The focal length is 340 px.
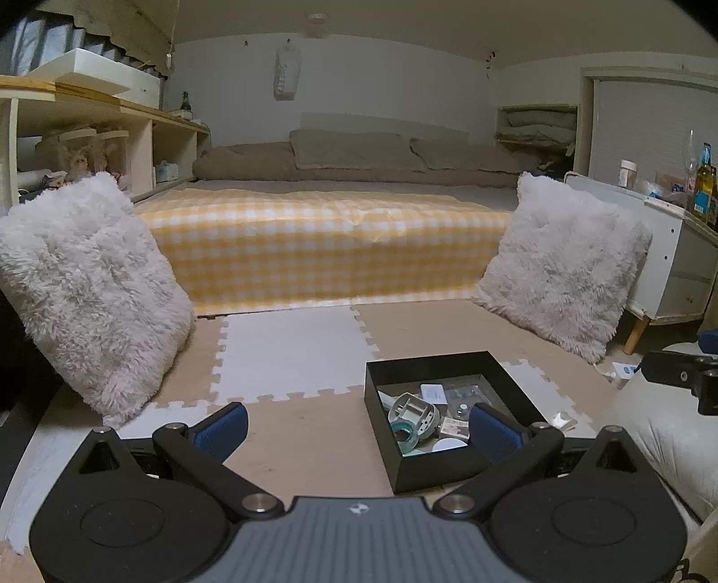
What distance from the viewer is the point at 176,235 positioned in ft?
1.91

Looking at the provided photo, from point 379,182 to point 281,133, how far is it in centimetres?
70.5

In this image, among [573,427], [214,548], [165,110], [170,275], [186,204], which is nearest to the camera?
[214,548]

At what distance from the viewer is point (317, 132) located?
5.671 feet

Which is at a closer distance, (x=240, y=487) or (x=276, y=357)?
(x=240, y=487)

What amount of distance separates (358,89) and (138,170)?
1.51 meters

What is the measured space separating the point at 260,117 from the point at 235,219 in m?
1.52

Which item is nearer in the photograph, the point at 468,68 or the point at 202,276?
the point at 202,276

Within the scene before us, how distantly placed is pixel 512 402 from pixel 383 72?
212.4 centimetres

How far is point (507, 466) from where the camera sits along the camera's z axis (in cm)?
7.2

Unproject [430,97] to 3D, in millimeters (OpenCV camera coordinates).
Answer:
(488, -1536, 1815)

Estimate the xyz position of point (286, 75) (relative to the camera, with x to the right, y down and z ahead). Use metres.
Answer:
(-0.413, -1.475, 1.521)

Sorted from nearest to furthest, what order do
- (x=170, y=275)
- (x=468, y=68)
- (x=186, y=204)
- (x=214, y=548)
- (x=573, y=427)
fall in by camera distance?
1. (x=214, y=548)
2. (x=573, y=427)
3. (x=170, y=275)
4. (x=186, y=204)
5. (x=468, y=68)

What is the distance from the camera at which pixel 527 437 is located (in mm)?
91

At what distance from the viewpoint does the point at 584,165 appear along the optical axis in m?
1.38

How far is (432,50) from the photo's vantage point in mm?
1617

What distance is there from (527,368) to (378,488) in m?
0.38

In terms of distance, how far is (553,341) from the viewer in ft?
2.14

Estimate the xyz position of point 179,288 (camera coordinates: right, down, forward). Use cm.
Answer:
(-35.1, -7.6, 59.2)

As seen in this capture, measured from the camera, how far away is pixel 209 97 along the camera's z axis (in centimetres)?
150.5

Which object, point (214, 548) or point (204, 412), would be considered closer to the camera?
point (214, 548)

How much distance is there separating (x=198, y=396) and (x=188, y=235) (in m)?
0.32

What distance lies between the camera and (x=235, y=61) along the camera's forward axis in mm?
1428
